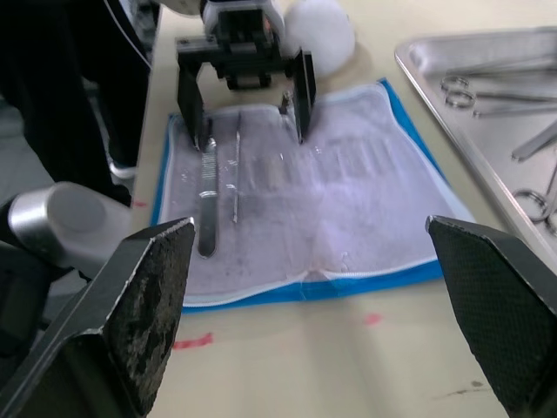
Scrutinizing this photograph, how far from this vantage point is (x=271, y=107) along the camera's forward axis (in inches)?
10.49

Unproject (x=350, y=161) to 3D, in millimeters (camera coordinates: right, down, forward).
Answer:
(47, -29, 225)

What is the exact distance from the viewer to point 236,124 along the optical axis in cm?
25.7

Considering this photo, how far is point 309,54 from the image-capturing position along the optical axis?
0.265m

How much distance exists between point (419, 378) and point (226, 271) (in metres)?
0.105

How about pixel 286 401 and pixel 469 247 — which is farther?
pixel 286 401

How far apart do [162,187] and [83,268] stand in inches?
8.19

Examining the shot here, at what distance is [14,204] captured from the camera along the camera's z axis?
1.086 ft

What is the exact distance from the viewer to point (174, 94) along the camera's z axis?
0.293 meters

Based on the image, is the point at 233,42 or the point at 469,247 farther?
the point at 233,42

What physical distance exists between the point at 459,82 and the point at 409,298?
0.720 feet

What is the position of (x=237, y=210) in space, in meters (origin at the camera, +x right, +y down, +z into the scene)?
(-0.025, 0.003, 0.206)

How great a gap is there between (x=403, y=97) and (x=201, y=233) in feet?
0.638

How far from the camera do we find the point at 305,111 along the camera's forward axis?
245mm

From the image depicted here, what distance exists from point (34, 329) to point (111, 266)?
0.900 ft

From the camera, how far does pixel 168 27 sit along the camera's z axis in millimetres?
380

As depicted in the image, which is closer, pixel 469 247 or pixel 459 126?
pixel 469 247

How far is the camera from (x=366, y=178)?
215mm

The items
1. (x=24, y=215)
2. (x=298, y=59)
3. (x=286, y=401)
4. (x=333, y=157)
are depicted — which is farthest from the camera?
(x=24, y=215)

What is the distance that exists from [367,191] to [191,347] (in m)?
0.132

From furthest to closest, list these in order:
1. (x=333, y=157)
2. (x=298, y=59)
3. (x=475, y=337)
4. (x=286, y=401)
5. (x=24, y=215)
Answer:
(x=24, y=215), (x=298, y=59), (x=333, y=157), (x=286, y=401), (x=475, y=337)

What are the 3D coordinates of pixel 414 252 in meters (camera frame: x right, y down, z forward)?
(0.072, 0.025, 0.181)

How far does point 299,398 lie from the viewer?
0.148 m
